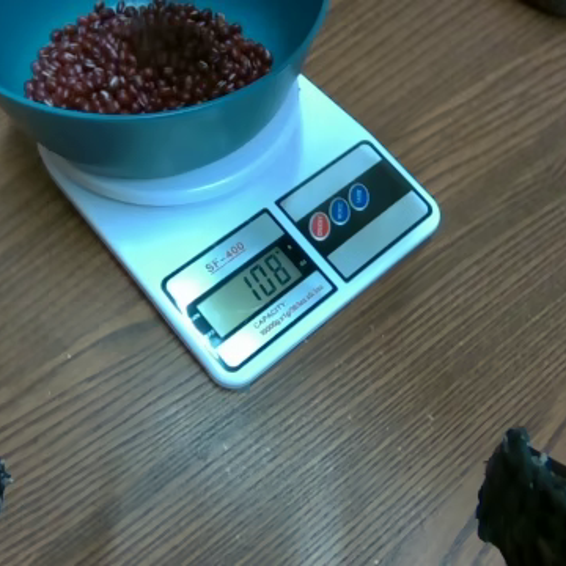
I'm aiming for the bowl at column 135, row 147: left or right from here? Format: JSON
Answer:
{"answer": "left"}
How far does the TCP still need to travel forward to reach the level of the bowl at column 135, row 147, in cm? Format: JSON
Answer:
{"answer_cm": 13.2}
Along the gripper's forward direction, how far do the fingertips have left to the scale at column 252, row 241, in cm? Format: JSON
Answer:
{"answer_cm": 16.7}
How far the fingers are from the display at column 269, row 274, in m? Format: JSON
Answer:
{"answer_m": 0.160}
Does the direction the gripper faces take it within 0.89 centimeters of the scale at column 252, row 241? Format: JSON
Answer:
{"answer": false}
